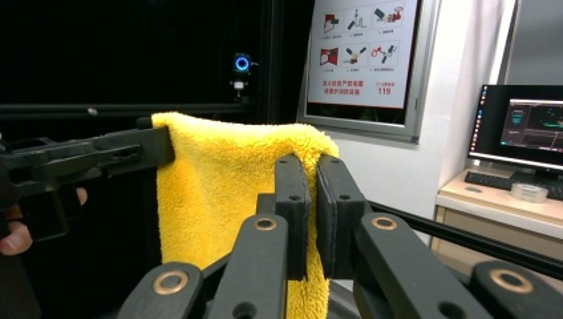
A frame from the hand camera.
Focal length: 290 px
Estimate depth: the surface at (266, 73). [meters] 1.272 m
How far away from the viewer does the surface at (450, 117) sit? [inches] 42.7 in
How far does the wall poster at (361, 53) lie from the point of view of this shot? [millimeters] 1260 mm
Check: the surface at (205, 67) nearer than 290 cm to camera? yes
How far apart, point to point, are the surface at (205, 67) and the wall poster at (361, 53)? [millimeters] 676 mm
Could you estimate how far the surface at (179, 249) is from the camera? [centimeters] 20.3 cm
